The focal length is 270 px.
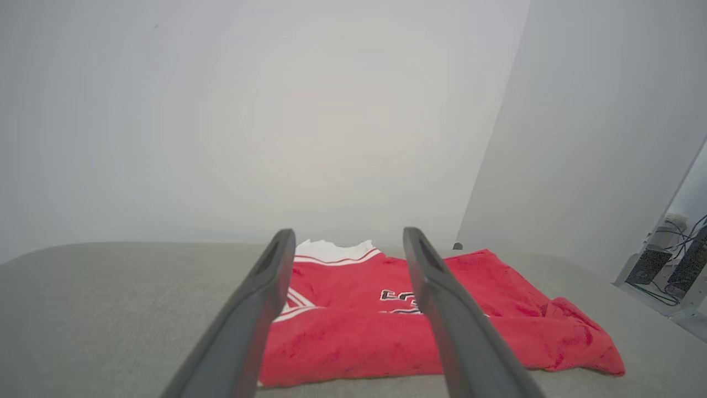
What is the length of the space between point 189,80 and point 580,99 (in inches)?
41.58

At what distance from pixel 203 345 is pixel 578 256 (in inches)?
53.43

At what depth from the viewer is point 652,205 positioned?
1042 millimetres

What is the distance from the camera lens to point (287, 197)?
0.644 meters

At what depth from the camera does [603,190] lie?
37.55 inches

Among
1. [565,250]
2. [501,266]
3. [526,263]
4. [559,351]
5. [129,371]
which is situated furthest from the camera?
[565,250]

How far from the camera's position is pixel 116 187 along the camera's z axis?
549mm

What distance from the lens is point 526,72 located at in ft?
2.369

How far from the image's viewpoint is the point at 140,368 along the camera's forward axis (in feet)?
0.752

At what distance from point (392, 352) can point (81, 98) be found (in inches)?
26.88

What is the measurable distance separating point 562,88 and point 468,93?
36.4 centimetres

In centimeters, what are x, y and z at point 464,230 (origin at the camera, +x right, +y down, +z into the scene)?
(36.2, 6.4, 88.2)

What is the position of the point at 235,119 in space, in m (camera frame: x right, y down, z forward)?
(-0.244, -0.190, 0.551)

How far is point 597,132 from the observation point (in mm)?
860

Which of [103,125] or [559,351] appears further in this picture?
[103,125]

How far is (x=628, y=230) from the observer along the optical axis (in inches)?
41.81

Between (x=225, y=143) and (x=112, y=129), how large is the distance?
0.682ft

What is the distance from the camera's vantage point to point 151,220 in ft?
1.941

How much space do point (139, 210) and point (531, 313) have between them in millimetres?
762

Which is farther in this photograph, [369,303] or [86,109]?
[86,109]

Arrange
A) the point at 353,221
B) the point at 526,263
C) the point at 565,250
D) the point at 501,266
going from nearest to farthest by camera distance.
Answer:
the point at 501,266 < the point at 526,263 < the point at 353,221 < the point at 565,250

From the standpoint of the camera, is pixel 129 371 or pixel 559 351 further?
pixel 559 351

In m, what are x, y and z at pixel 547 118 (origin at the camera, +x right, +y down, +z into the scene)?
(0.583, -0.282, 0.794)
